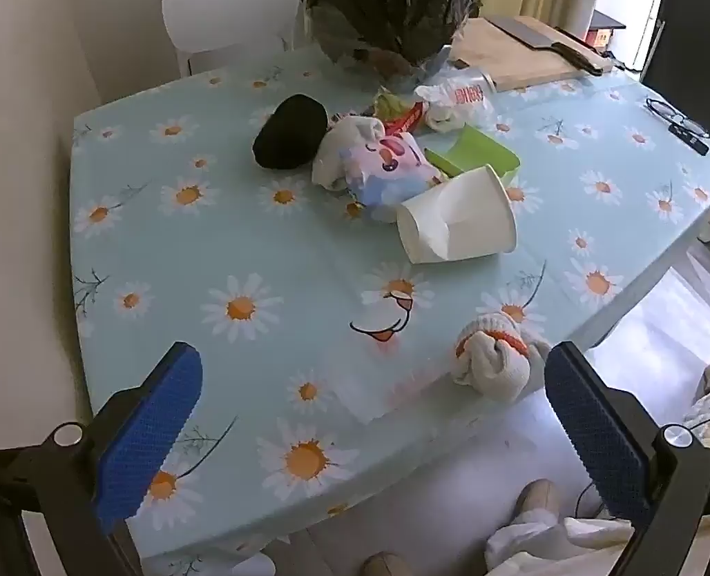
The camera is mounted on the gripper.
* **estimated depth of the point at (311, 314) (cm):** 34.1
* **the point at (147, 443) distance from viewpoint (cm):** 8.3
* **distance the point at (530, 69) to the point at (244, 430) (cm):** 66.1
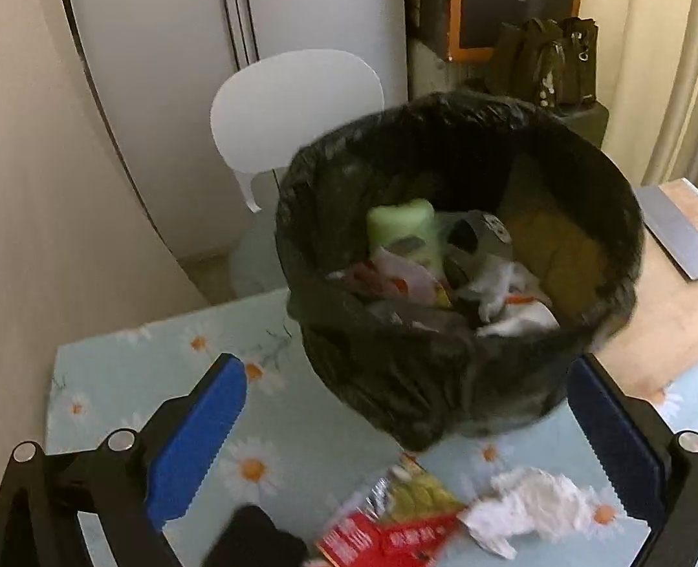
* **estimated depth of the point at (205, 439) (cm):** 9.1
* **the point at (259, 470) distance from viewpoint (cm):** 31.6
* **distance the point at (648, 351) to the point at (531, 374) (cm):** 23.7
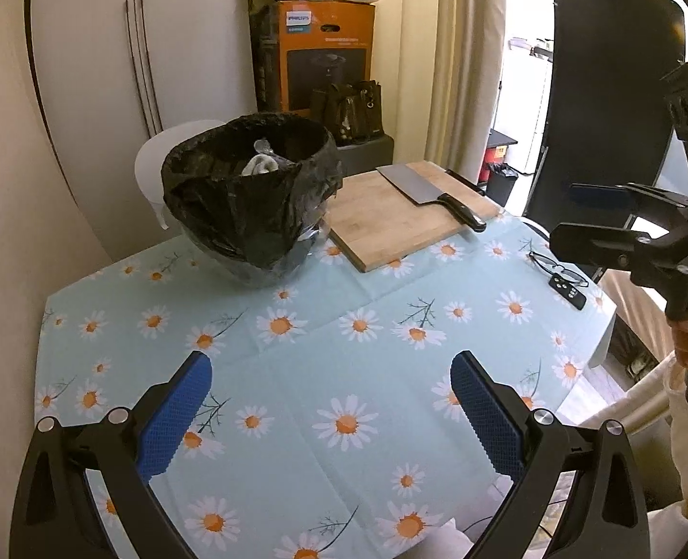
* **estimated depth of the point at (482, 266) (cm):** 46.6
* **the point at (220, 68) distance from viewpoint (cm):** 98.1
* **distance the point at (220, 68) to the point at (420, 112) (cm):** 88.3
